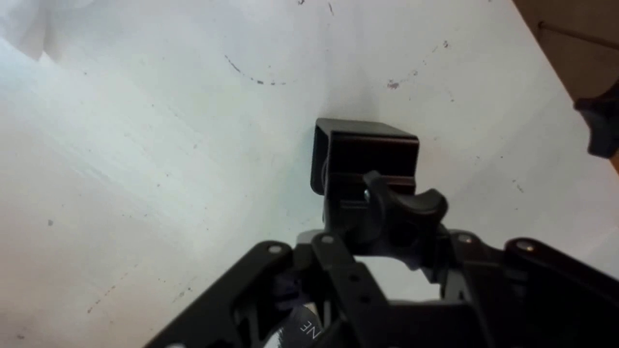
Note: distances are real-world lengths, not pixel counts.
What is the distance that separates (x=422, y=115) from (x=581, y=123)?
0.423ft

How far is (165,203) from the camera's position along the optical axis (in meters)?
0.237

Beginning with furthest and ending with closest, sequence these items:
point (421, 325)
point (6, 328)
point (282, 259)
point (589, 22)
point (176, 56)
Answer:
point (589, 22), point (6, 328), point (176, 56), point (282, 259), point (421, 325)

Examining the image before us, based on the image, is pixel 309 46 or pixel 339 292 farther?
pixel 309 46

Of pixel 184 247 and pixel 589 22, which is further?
pixel 589 22

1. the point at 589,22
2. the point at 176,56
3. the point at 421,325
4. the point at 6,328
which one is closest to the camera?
the point at 421,325

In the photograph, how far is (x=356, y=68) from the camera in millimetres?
232

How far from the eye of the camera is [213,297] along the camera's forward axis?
0.096 metres

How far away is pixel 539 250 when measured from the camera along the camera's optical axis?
11.7cm

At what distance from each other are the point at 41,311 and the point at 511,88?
0.363 meters

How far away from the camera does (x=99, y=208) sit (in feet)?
0.760

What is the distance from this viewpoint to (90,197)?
229mm

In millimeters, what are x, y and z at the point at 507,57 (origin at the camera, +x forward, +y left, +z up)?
(246, -135, 83)

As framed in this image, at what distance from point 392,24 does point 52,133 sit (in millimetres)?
222

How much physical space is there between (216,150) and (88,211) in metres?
0.092

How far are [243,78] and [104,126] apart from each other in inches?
3.56

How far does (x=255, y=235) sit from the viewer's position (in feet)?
0.828

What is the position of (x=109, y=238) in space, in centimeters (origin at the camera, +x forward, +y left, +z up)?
(23.8, 13.6, -4.2)

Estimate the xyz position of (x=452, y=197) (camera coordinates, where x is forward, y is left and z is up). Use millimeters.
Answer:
(267, -106, -16)

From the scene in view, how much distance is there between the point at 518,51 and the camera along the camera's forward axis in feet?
0.810

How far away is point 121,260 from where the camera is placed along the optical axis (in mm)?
243

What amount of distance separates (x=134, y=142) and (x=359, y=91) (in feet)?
0.487

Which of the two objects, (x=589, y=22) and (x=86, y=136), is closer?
(x=86, y=136)
